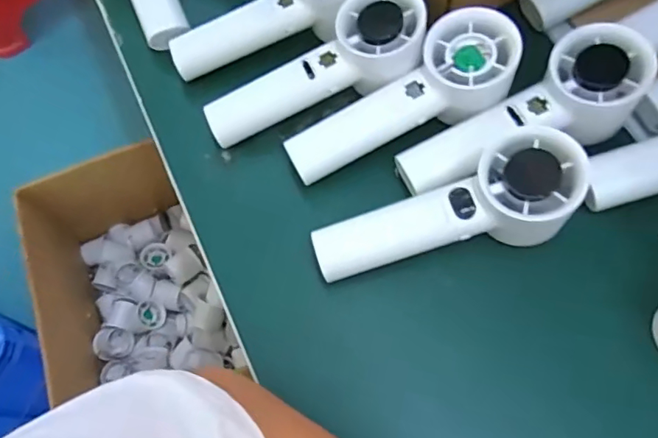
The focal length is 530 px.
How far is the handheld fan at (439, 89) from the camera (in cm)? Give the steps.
Edge pixels: (286, 152), (520, 35)
Real size ~ 17.1 cm
Size in pixels = sqrt((520 - 286)**2 + (152 - 35)**2) = 262 px
Depth = focal length * real size / size in pixels = 530 * 17.1 / 262 = 34.6 cm
